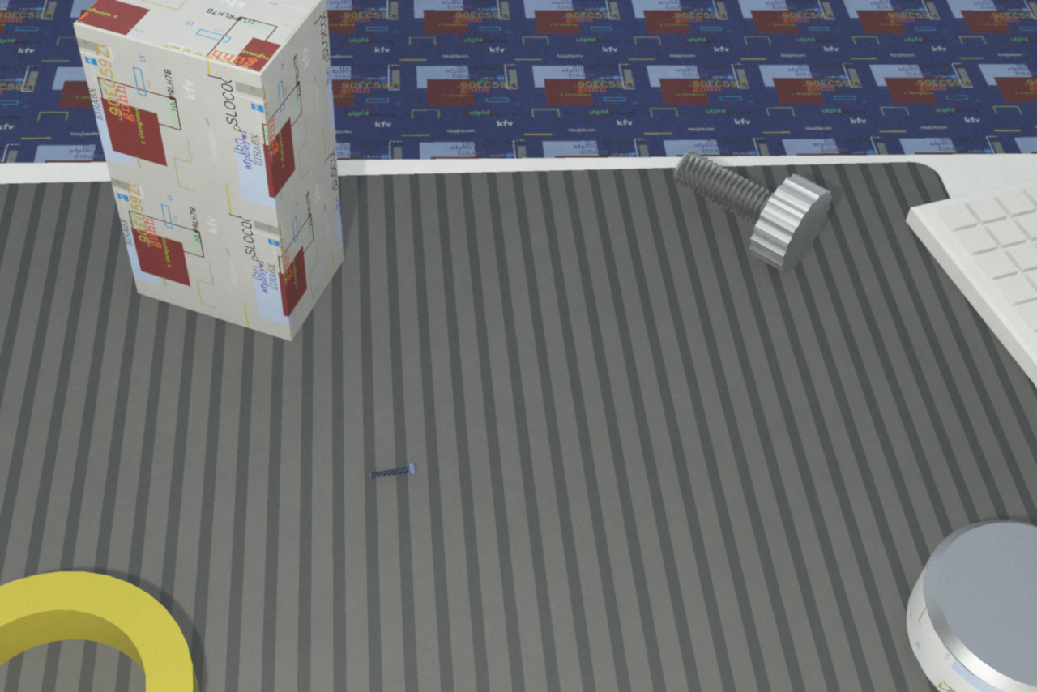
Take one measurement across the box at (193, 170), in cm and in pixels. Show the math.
Real size ≈ 10.4 cm
Edges: (110, 176), (336, 161)
Size in the image = √((336 - 110)² + (176 - 161)²) = 226 px
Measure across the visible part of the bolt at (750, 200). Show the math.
Real size ≈ 8.2 cm
Edges: (680, 161), (815, 236)
Size in the image = √((815 - 680)² + (236 - 161)²) = 154 px
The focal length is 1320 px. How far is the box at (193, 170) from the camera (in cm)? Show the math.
Distance from the camera = focal length · real size / size in the image = 1320 · 10.4 / 226 = 60.7 cm
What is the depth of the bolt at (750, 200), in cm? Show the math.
Distance from the camera = focal length · real size / size in the image = 1320 · 8.2 / 154 = 70.3 cm
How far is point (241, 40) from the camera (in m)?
0.542
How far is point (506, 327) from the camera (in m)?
0.666
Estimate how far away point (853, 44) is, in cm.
211.0
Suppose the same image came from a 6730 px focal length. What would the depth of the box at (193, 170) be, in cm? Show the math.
Distance from the camera = focal length · real size / size in the image = 6730 · 10.4 / 226 = 309.7 cm
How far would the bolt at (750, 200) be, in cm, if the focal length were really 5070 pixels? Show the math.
Distance from the camera = focal length · real size / size in the image = 5070 · 8.2 / 154 = 270.0 cm
